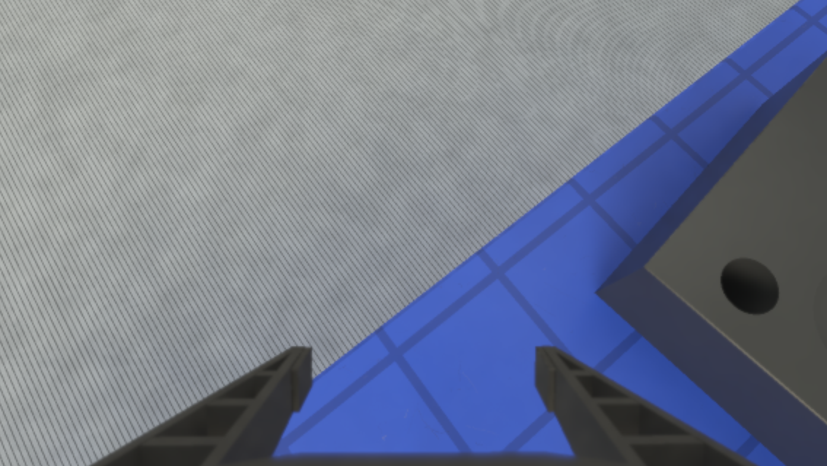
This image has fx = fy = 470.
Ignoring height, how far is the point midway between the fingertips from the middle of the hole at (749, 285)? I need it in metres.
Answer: About 0.116 meters.
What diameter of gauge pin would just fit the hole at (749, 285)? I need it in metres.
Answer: About 0.020 meters.
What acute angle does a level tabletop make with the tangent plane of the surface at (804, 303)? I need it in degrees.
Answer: About 0°.
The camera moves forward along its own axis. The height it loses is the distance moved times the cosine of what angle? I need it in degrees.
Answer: About 17°.
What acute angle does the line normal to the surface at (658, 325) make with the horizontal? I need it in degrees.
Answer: About 0°.
